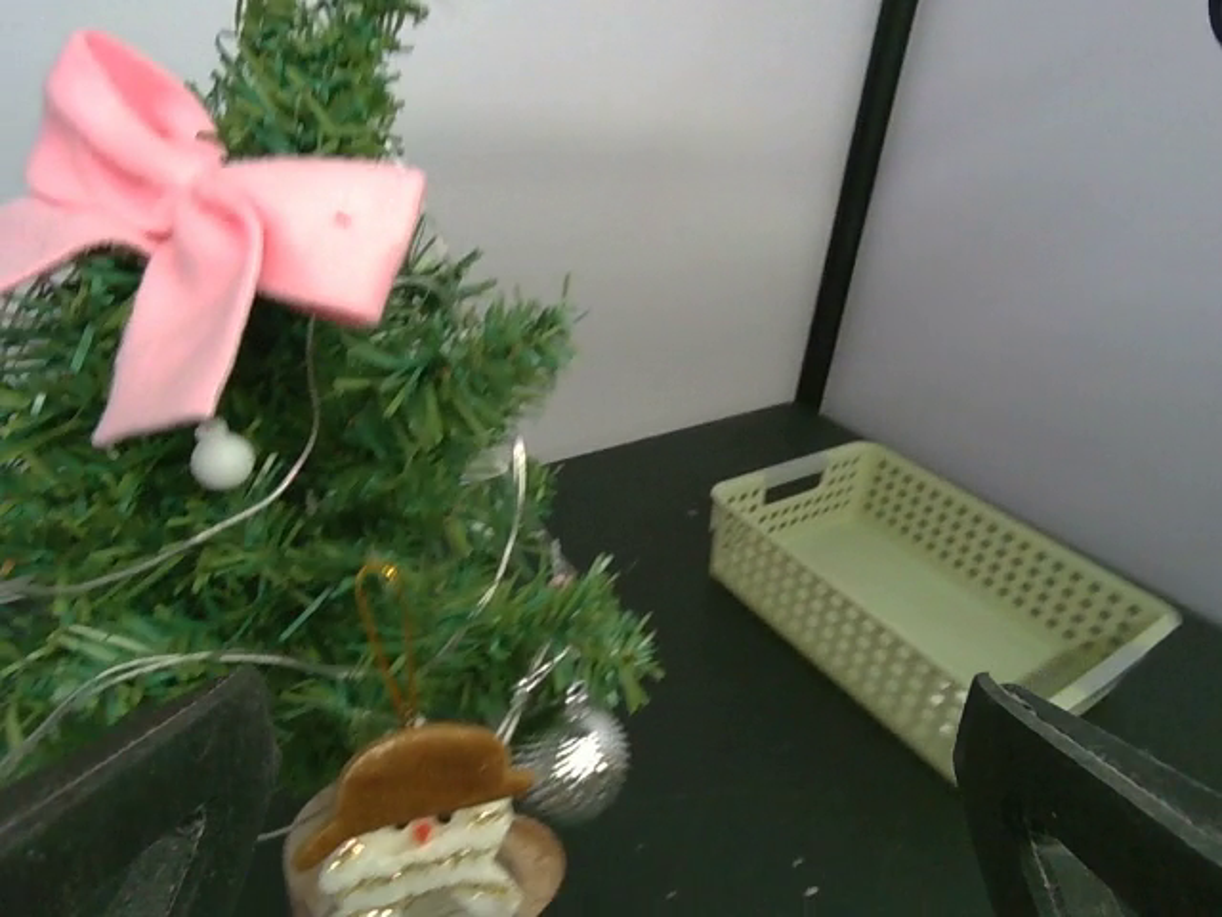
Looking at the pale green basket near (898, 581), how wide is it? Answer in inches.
The pale green basket near (898, 581) is roughly 11.7 in across.
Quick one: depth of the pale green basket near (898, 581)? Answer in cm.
Seen from the camera, the pale green basket near (898, 581) lies at a depth of 67.1 cm.
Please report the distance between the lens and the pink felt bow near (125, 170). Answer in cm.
Relative to the camera, the pink felt bow near (125, 170) sits at a depth of 17.5 cm.
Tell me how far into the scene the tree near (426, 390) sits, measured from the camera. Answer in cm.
Relative to the camera, the tree near (426, 390) sits at a depth of 19.9 cm.
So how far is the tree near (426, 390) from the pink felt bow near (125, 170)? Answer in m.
Between the tree near (426, 390) and the pink felt bow near (125, 170), the distance is 0.086 m.
